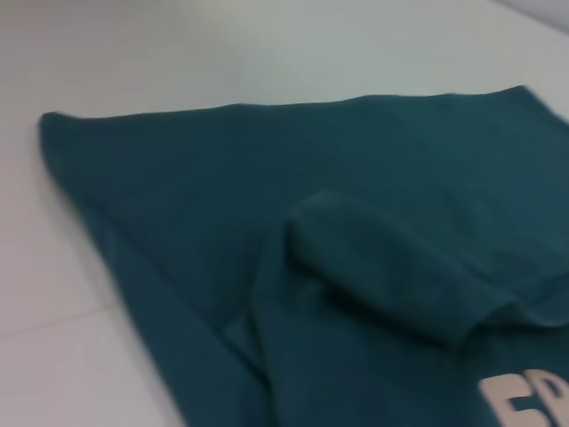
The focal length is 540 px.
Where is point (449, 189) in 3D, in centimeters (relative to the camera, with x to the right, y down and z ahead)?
(14.1, -2.2, 44.9)

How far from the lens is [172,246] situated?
0.352 m

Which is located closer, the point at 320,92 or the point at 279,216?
the point at 279,216

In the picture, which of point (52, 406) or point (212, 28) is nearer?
point (52, 406)

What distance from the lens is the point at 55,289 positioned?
317 mm

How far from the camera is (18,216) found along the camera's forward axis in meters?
0.364

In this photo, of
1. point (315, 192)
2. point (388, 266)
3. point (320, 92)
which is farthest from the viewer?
point (320, 92)

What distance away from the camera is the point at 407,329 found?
12.59 inches

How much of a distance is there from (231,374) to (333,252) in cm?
9.9

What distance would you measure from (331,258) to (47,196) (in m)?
0.206

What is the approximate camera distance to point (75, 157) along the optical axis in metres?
0.417

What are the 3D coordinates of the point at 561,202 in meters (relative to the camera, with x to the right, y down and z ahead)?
(0.235, -0.012, 0.454)

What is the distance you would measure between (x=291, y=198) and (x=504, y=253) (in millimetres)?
158

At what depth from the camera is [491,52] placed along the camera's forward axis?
737 mm

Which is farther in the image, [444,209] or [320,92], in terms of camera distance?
[320,92]

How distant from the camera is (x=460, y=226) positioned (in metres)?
0.410

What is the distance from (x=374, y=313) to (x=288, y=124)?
0.235 meters

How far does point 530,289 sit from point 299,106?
27.5 centimetres

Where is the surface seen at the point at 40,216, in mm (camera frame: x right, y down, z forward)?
(-159, 0, 366)

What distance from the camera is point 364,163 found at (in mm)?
466

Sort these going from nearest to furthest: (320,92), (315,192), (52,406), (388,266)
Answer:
(52,406) < (388,266) < (315,192) < (320,92)

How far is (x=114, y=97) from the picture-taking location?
1.671ft

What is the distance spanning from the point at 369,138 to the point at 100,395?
33.1cm
